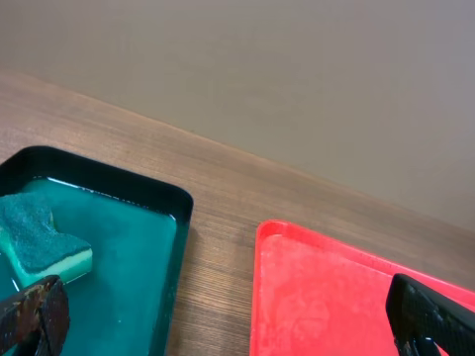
The sideways correction needed to align the end effector with the green sponge at (46, 252) is 14.0 centimetres to the left.
